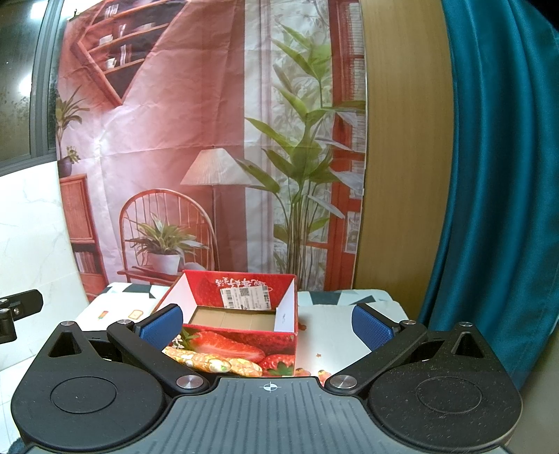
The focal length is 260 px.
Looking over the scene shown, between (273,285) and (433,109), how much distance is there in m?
0.767

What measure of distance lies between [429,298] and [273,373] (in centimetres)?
55.9

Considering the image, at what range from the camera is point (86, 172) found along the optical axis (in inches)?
34.45

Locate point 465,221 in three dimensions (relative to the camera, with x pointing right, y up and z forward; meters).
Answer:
(0.435, 0.049, 0.451)

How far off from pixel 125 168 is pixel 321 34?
2.811ft

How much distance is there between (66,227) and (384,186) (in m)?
1.460

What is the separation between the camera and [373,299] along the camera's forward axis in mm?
795

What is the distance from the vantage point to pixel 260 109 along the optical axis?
30.17 inches

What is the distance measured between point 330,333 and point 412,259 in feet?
1.433

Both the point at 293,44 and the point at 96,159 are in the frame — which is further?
the point at 96,159

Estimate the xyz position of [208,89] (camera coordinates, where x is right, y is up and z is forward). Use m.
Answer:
(-0.196, 0.512, 0.746)

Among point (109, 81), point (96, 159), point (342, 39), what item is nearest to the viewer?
point (342, 39)

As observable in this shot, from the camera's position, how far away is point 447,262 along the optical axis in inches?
21.23

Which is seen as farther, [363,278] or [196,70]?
[363,278]

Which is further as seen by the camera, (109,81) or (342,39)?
(109,81)

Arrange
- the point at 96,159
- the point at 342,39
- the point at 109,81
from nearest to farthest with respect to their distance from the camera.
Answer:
the point at 342,39
the point at 109,81
the point at 96,159

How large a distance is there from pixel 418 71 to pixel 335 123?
14.30 inches

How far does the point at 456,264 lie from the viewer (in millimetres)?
473

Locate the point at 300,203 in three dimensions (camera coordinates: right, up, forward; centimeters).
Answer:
(11.3, 13.8, 87.7)

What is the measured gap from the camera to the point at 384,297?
0.794 metres

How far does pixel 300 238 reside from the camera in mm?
924

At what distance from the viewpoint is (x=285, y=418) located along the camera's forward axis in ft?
0.150

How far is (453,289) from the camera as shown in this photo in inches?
18.77
